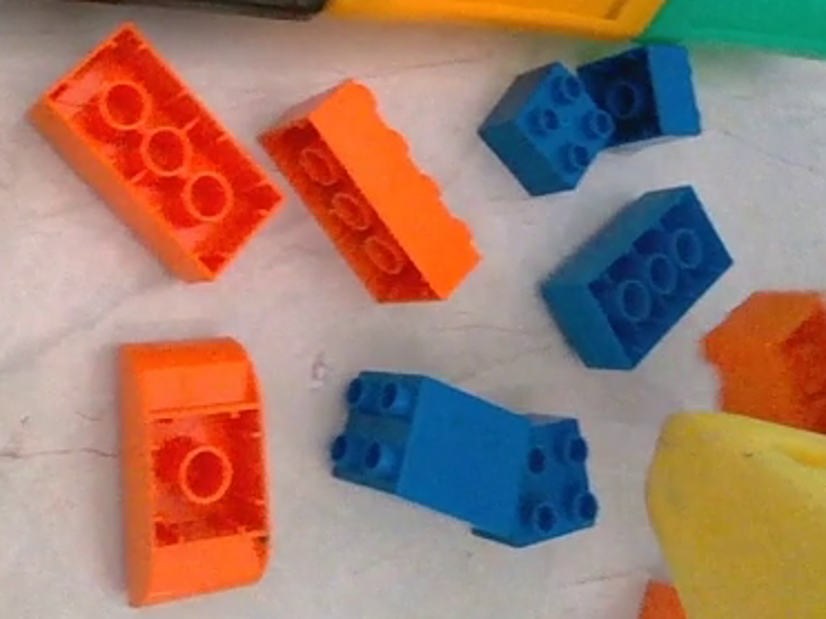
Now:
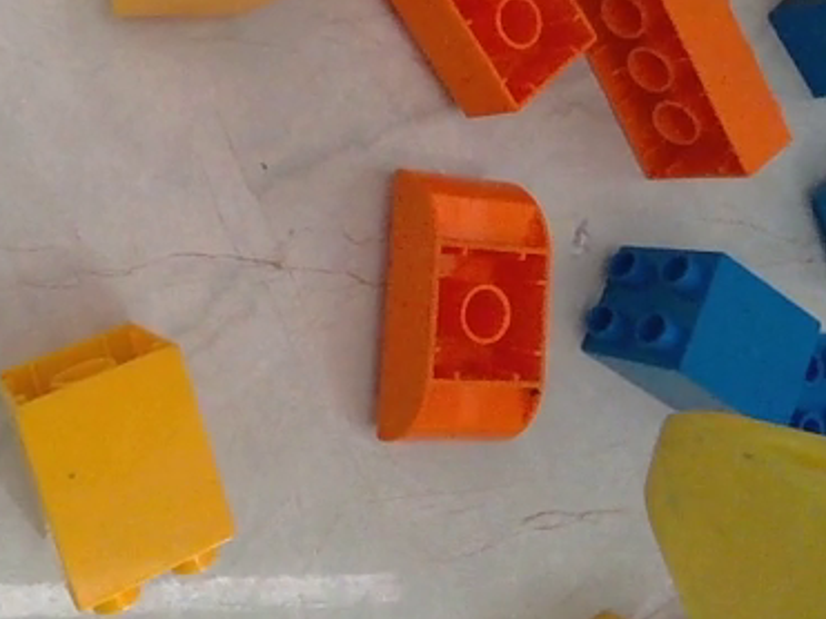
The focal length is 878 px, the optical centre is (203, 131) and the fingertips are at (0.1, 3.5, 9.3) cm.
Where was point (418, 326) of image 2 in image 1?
[141, 498]
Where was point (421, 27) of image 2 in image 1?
[124, 212]
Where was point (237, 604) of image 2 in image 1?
out of view
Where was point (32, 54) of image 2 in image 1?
out of view
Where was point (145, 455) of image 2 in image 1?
out of view
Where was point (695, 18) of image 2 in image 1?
[369, 166]
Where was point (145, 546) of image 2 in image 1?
out of view
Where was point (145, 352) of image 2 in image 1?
out of view
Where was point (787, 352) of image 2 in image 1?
[501, 454]
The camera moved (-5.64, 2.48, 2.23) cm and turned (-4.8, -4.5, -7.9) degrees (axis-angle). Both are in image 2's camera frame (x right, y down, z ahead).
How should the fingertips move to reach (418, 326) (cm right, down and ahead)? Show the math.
Same point in image 1: (141, 498)
Lens distortion: small
With the camera's turn undone = (141, 498) rotated by (4.8, 4.5, 7.9) degrees = (168, 406)
Shift in x = 168 - 418 = -250 px
Pixels from centre = 168 - 203 = -35 px
Depth = (focal length · move right - pixels from centre · move ahead) / shift = (878 · (-5.64) - (-35) · 2.23) / (-250) = (-4951.92 - (-78.05)) / (-250) = -4873.87 / (-250) = 19.5 cm
Right of the camera = (x - centre x) · depth / focal length = (418 - 203) · 19.5 / 878 = 4.8 cm
Down from the camera = (y - centre y) · depth / focal length = (326 - 131) · 19.5 / 878 = 4.3 cm
Offset = (right, down, depth) - fingertips = (4.8, 4.3, 19.5) - (0.1, 3.5, 9.3) = (4.7, 0.8, 10.2) cm
Is that point where the fingertips would close? no
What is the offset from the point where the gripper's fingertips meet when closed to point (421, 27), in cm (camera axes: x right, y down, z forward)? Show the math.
Same point in image 1: (124, 212)
Lens distortion: small
With the camera's turn undone = (124, 212) rotated by (4.8, 4.5, 7.9) degrees = (188, 131)
Shift in x = 188 - 421 = -233 px
Pixels from centre = 188 - 203 = -15 px
Depth = (focal length · move right - pixels from centre · move ahead) / shift = (878 · (-5.64) - (-15) · 2.23) / (-233) = (-4951.92 - (-33.45)) / (-233) = -4918.47 / (-233) = 21.1 cm
Right of the camera = (x - centre x) · depth / focal length = (421 - 203) · 21.1 / 878 = 5.2 cm
Down from the camera = (y - centre y) · depth / focal length = (27 - 131) · 21.1 / 878 = -2.5 cm
Offset = (right, down, depth) - fingertips = (5.2, -2.5, 21.1) - (0.1, 3.5, 9.3) = (5.1, -6.0, 11.8) cm
Is that point where the fingertips would close? no
